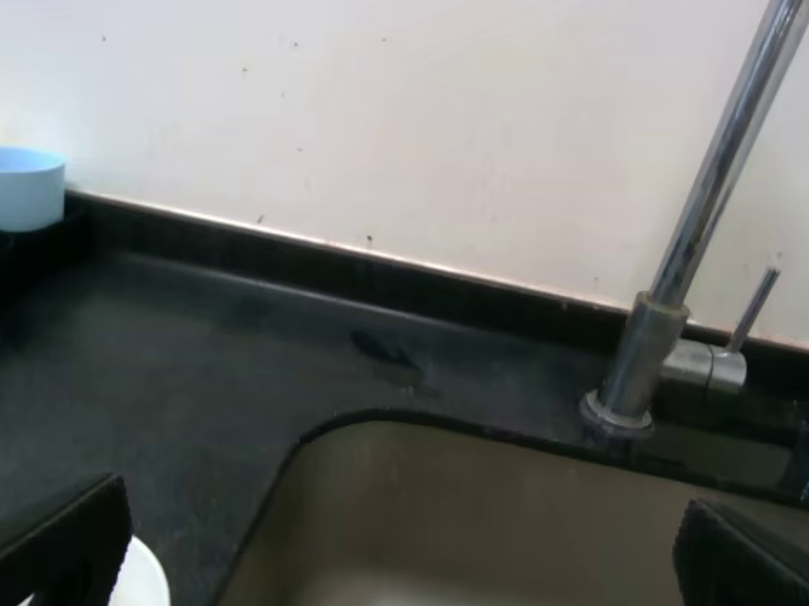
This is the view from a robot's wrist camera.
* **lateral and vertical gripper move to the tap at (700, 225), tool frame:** Right by 177 mm; down by 38 mm.
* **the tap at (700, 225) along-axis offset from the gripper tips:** 265 mm.
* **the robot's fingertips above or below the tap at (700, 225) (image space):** Below.
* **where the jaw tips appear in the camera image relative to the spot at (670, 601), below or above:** Above.
